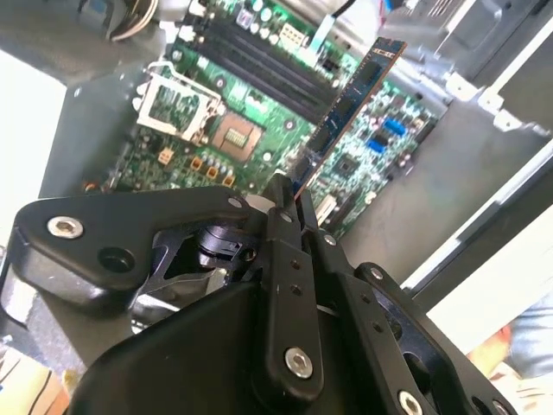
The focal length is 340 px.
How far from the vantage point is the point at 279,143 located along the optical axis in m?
0.340

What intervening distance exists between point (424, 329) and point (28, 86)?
0.713 ft

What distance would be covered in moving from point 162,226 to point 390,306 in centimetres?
7.0

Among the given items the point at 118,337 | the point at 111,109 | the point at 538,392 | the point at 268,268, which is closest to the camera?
the point at 118,337

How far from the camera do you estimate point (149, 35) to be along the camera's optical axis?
304 millimetres

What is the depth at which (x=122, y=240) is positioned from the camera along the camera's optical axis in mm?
74

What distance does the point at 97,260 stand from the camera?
0.067 metres

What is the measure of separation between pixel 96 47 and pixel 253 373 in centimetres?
27.2

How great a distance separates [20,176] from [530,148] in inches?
12.73

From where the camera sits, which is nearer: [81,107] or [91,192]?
[81,107]

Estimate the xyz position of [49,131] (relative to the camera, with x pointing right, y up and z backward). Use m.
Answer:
(-0.128, 0.043, -0.192)

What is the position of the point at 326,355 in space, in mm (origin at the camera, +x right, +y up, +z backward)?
(11, -33, -75)

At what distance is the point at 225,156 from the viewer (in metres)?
0.348

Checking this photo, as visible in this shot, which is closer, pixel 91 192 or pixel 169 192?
pixel 169 192

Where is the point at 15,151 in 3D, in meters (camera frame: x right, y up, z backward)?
(-0.152, 0.032, -0.198)

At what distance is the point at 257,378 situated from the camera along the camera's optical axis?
0.061 m

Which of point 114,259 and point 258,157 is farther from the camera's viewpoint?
point 258,157

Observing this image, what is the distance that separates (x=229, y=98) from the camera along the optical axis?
320 mm

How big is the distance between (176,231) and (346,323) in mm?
49

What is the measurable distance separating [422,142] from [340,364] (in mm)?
307

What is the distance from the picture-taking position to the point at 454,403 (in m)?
0.077

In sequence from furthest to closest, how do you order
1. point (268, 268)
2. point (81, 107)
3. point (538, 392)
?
point (538, 392) → point (81, 107) → point (268, 268)

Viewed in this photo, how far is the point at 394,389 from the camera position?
6.4cm
